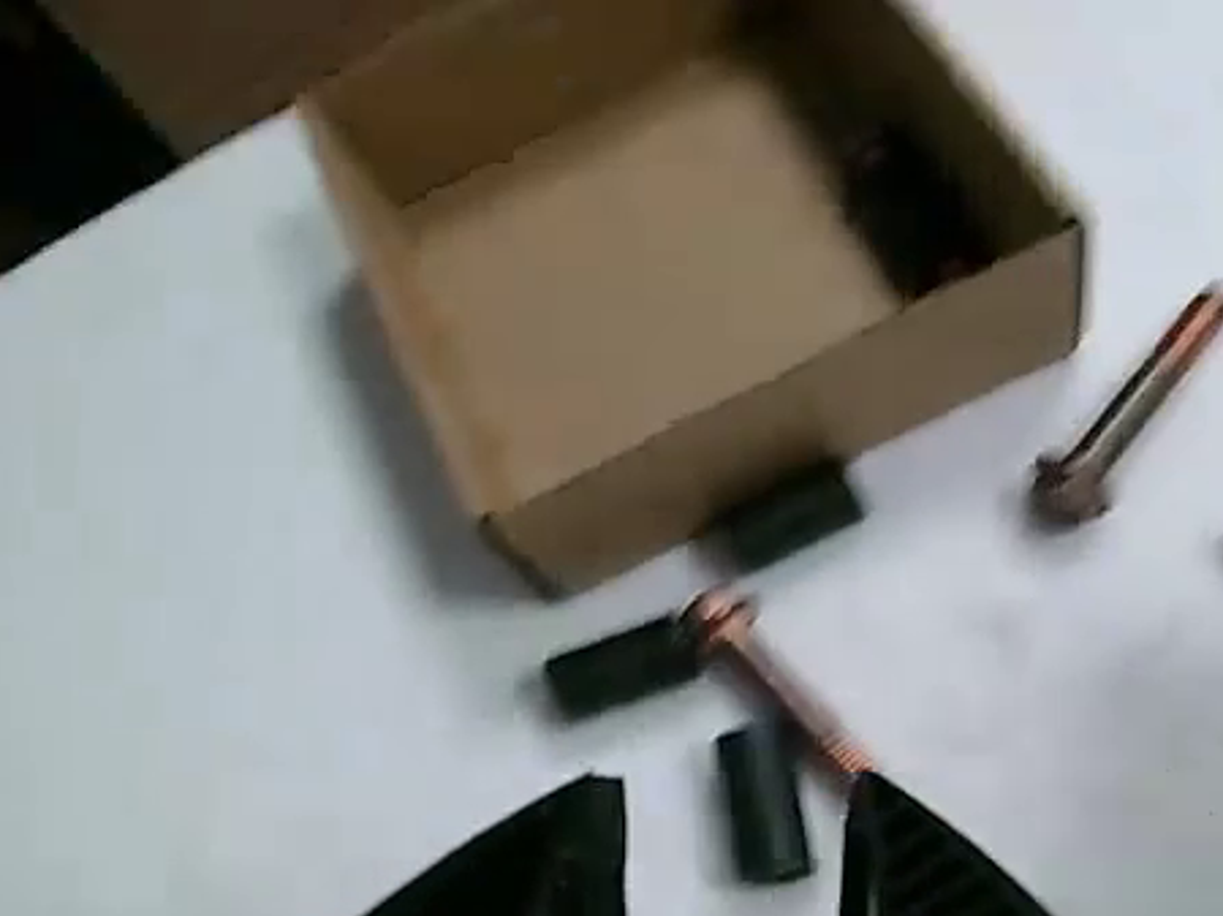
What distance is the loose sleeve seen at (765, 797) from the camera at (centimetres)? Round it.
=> roughly 27 centimetres
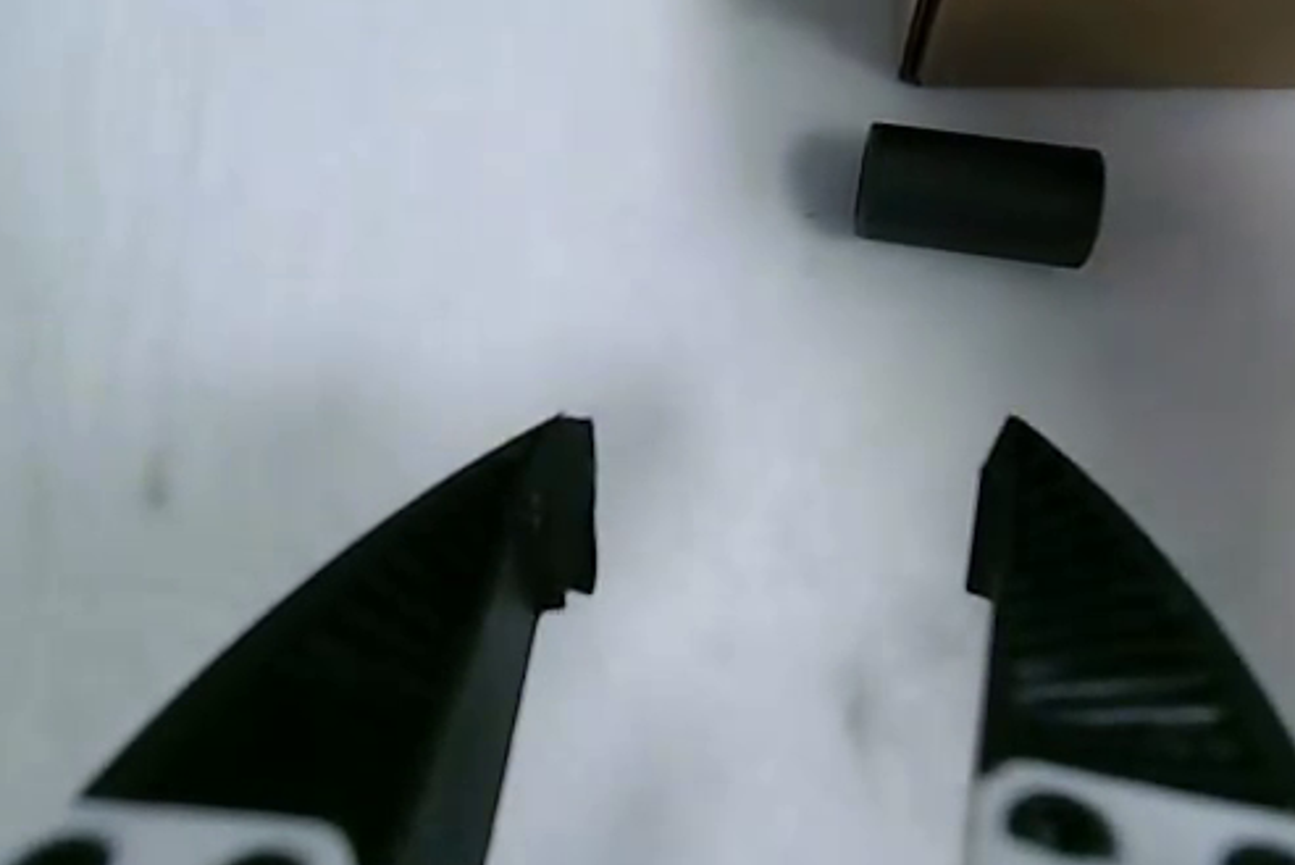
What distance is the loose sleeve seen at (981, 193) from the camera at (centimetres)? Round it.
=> roughly 18 centimetres
